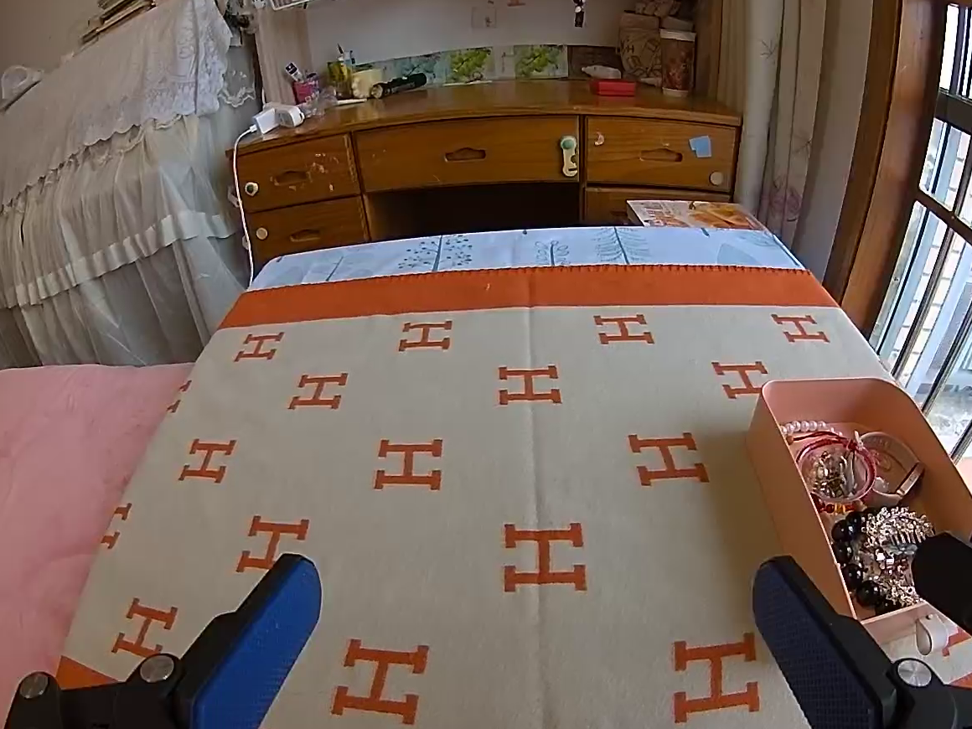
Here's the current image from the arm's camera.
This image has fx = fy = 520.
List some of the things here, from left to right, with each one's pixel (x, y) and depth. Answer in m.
- wooden desk: [354, 173], 1.025 m
- book: [695, 214], 0.881 m

